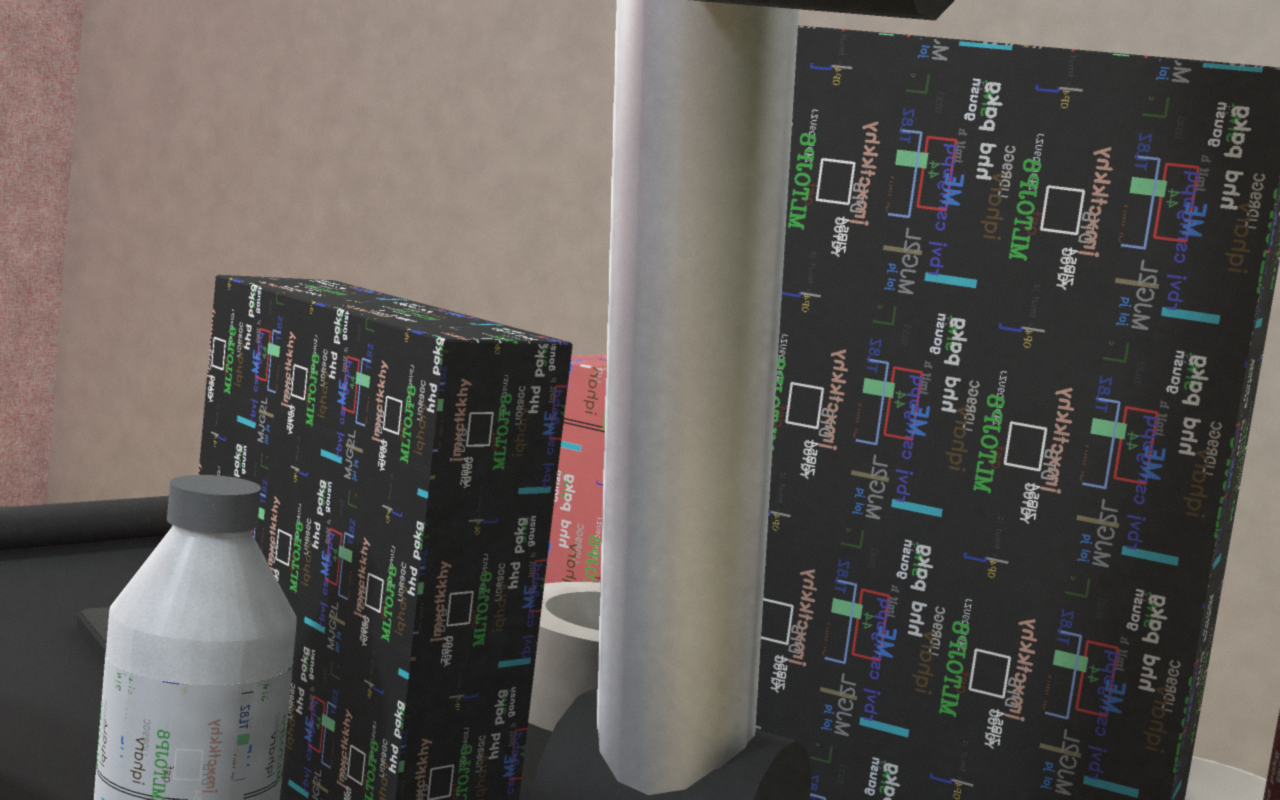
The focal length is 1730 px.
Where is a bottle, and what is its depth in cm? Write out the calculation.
Location: (198, 659)
Edges: (108, 633), (293, 649)
Apparent size = sqrt((293 - 108)**2 + (649 - 633)**2) = 186 px
True size ~ 6.0 cm
Distance = focal length * true size / apparent size = 1730 * 6.0 / 186 = 55.8 cm
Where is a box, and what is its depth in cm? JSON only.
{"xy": [393, 525], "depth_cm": 60.8}
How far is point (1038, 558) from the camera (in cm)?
60.6
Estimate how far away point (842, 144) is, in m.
0.625
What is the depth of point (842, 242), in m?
0.628
